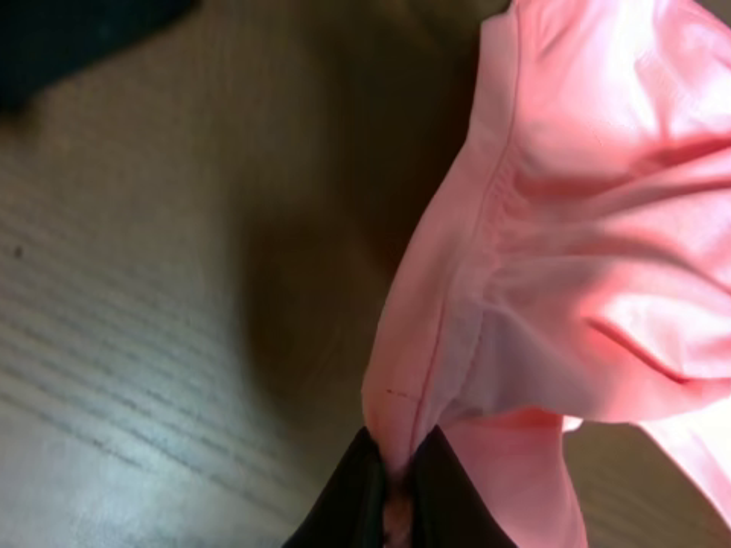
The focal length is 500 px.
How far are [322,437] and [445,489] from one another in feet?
0.39

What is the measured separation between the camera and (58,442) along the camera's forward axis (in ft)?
0.53

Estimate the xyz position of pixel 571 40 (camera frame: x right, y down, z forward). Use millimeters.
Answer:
(85, -96, 198)

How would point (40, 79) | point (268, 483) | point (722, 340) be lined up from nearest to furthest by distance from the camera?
point (40, 79), point (268, 483), point (722, 340)

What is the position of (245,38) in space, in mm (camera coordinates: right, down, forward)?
(-41, -82, 174)

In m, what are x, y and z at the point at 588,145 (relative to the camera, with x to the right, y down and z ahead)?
(0.093, -0.054, 0.201)

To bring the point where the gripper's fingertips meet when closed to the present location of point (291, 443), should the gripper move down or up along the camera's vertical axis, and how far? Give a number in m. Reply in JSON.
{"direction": "down", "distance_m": 0.027}

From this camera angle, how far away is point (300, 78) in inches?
7.03

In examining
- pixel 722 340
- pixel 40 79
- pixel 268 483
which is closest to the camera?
pixel 40 79

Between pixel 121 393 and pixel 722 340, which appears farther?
pixel 722 340

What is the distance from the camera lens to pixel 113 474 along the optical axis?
0.17 m

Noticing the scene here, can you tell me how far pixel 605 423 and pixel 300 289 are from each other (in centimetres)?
14.1

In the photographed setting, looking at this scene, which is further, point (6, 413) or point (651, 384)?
point (651, 384)

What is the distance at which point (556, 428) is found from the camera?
0.19 metres

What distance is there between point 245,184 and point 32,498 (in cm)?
12.2

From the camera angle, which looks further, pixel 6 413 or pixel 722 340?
pixel 722 340

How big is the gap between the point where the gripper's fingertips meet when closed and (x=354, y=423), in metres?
0.09

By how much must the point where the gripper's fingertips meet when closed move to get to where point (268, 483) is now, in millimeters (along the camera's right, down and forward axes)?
(-38, 40, 81)

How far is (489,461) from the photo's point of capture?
19.0cm

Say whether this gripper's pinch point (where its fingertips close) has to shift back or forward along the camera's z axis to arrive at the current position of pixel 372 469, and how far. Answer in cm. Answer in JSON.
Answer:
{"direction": "back", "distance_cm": 2.2}

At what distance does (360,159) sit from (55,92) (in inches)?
3.96

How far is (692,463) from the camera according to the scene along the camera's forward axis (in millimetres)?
211

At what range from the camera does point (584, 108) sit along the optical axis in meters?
0.20

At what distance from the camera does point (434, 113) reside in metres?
0.19

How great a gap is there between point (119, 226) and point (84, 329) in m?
0.04

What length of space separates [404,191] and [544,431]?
0.11 meters

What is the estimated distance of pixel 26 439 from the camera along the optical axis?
160 millimetres
